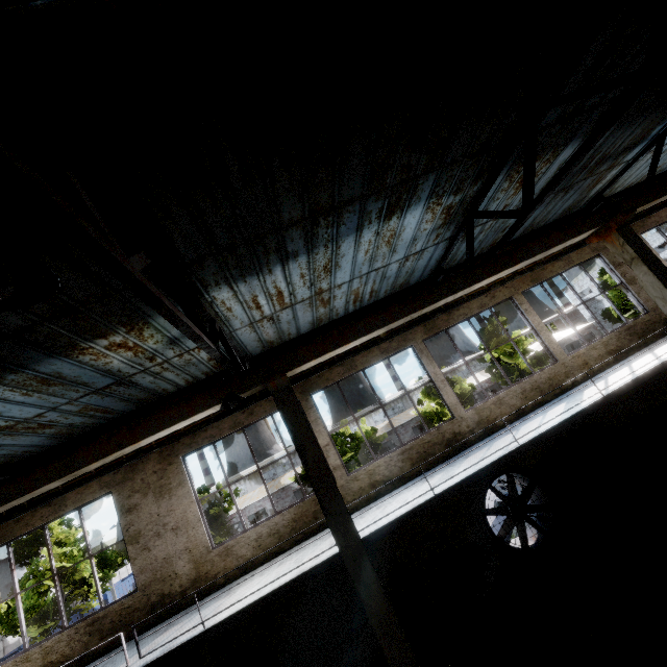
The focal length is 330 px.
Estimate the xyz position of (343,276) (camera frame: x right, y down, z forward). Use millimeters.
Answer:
(257, -1474, 8656)

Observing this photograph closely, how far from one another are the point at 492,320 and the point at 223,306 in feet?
86.7

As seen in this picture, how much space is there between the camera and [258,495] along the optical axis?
30.3 m

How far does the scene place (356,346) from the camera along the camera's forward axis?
10.8 m

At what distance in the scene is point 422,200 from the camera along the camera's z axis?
720 cm

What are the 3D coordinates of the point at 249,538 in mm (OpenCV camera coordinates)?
(-2274, 5551, 9039)

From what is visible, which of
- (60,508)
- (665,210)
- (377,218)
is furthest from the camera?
(665,210)

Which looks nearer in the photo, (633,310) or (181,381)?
(181,381)

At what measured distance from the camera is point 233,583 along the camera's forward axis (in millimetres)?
8602

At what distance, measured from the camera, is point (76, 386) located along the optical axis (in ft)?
24.0

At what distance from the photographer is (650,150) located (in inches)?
432

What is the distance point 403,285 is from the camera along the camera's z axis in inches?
447

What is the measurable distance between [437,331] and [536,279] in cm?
429

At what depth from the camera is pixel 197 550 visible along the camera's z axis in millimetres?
8906

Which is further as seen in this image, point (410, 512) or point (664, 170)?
point (664, 170)

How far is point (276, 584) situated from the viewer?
683cm

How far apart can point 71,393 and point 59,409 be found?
2.69 feet

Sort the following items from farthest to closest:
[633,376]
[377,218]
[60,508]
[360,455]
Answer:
[360,455]
[60,508]
[633,376]
[377,218]

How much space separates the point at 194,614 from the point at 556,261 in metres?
15.3

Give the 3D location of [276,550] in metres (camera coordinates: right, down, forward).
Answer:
(-1.53, 5.84, 8.97)

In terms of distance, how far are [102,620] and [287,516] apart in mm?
5050

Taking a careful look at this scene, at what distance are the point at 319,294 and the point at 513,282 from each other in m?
7.42
